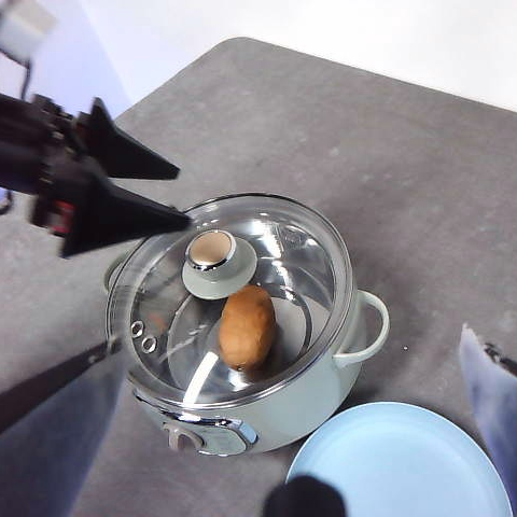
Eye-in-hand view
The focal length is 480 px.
If I wanted my jaws lined up with the plate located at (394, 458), how far would I slide sideways?
A. right: 9.5 centimeters
B. left: 9.5 centimeters
Answer:
A
How far must the end effector move forward until its tips are level with the shiny inner pot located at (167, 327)?
A. 9.8 centimeters
B. 18.8 centimeters
C. 36.3 centimeters
D. 5.1 centimeters
Answer:
C
How far should I advance the hand so its fingertips are level with the brown potato?
A. 17.2 centimeters
B. 30.0 centimeters
C. 9.8 centimeters
D. 52.3 centimeters
Answer:
B
Is the tool tip left of the shiny inner pot?
A. No
B. Yes
Answer:
A
Relative to my gripper, is the brown potato on the left or the right?
A. right
B. left
Answer:
B
